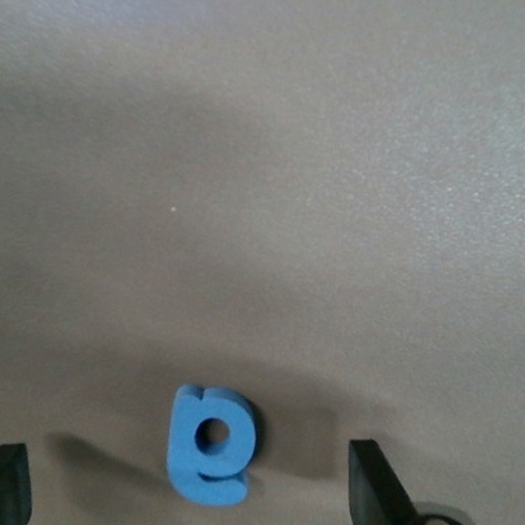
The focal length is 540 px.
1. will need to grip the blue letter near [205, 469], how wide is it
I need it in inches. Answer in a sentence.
The physical width of the blue letter near [205, 469] comes out to 0.9in.
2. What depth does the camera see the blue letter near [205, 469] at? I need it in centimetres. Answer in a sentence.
The camera is separated from the blue letter near [205, 469] by 15.0cm.
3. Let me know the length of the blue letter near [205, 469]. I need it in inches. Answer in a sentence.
Tip to tip, the blue letter near [205, 469] measures about 1.3in.
